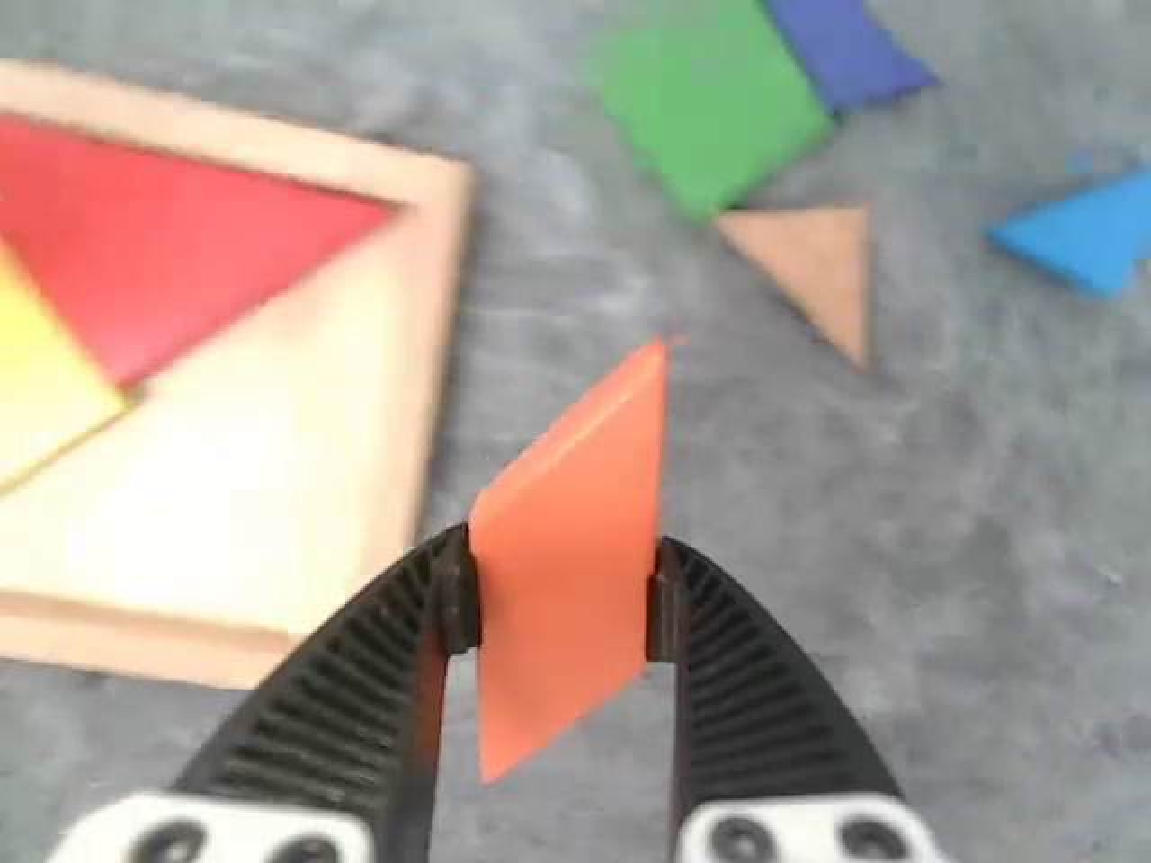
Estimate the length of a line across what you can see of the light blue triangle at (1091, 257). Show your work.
True span ≈ 2.5 cm
Endpoints: (1066, 196), (1107, 296)
Apparent span = √((1107 − 1066)² + (296 − 196)²) = 108 px
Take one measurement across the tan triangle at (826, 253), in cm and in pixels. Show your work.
True span ≈ 2.7 cm
Endpoints: (786, 295), (868, 211)
Apparent span = √((868 − 786)² + (295 − 211)²) = 117 px
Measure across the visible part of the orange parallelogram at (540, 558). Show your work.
True span ≈ 2.8 cm
Endpoints: (471, 554), (653, 565)
Apparent span = √((653 − 471)² + (565 − 554)²) = 182 px
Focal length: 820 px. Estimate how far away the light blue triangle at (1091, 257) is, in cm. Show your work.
Distance = focal length × true span ÷ apparent span = 820 × 2.5 ÷ 108 = 19.0 cm
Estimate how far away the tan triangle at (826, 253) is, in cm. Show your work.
Distance = focal length × true span ÷ apparent span = 820 × 2.7 ÷ 117 = 18.9 cm
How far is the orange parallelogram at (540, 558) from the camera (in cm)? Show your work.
Distance = focal length × true span ÷ apparent span = 820 × 2.8 ÷ 182 = 12.6 cm
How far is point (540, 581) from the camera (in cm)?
12.5
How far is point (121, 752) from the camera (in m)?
0.188
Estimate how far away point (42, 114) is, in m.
0.164
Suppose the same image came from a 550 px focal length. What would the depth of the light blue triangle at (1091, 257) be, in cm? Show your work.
Distance = focal length × true span ÷ apparent span = 550 × 2.5 ÷ 108 = 12.7 cm
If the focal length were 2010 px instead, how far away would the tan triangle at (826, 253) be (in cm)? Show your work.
Distance = focal length × true span ÷ apparent span = 2010 × 2.7 ÷ 117 = 46.4 cm
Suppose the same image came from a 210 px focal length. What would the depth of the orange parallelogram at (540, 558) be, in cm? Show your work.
Distance = focal length × true span ÷ apparent span = 210 × 2.8 ÷ 182 = 3.2 cm
